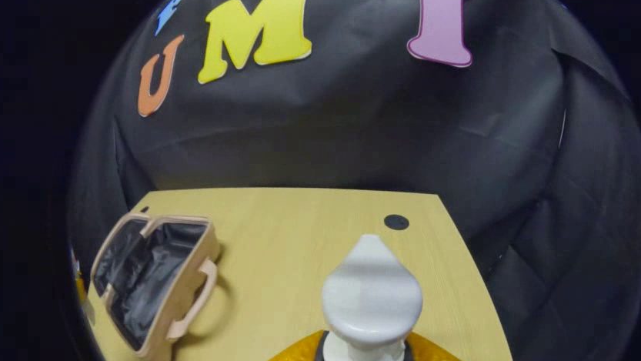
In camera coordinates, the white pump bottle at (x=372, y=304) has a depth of 0.07 m.
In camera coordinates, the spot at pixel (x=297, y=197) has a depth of 0.64 m.
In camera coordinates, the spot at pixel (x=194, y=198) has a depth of 0.70 m.
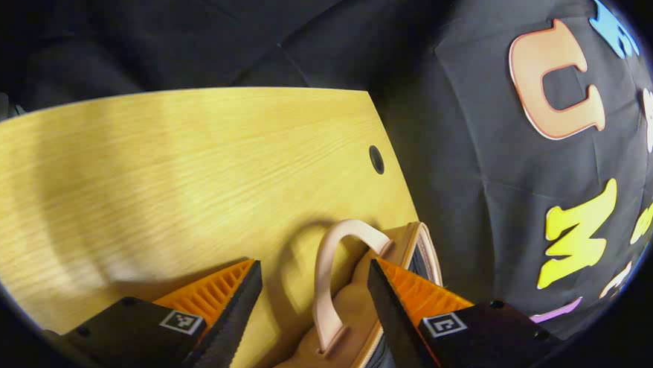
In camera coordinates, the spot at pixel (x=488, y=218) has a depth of 0.44 m.
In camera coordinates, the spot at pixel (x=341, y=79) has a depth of 0.47 m.
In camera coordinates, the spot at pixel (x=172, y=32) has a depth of 0.28 m.
